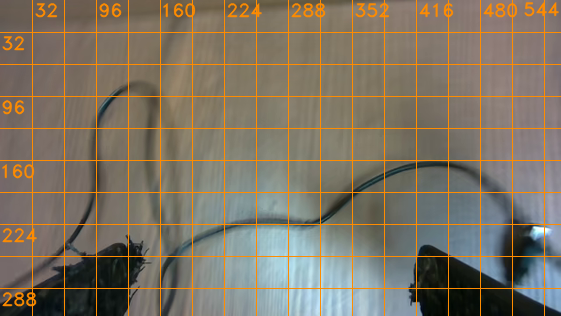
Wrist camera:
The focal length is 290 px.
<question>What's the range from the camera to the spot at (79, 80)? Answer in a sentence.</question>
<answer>The estimated depth of the spot at (79, 80) from the camera is 0.338 m.</answer>
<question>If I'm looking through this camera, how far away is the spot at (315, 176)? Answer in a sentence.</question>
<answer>Looking through the camera, the spot at (315, 176) is about 0.266 m away.</answer>
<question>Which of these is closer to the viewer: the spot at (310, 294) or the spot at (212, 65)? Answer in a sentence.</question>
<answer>Of the spot at (310, 294) and the spot at (212, 65), the one in front from the camera's view is the spot at (310, 294).</answer>
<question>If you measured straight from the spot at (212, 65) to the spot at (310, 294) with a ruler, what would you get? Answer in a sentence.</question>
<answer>The direct distance between the spot at (212, 65) and the spot at (310, 294) works out to 0.247 m.</answer>
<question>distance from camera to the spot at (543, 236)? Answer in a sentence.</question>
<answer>By my estimate, the spot at (543, 236) is 0.224 m from the camera.</answer>
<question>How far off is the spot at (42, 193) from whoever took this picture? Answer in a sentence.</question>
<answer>The spot at (42, 193) lies at roughly 0.326 m from the camera.</answer>
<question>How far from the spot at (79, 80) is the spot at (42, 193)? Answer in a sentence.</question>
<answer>The distance of the spot at (42, 193) from the spot at (79, 80) is about 0.138 m.</answer>
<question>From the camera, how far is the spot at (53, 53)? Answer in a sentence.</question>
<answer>The picture puts the spot at (53, 53) at a depth of 0.352 m.</answer>
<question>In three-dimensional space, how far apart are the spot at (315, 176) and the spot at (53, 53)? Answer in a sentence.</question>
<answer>The spot at (315, 176) and the spot at (53, 53) are 0.360 m apart.</answer>
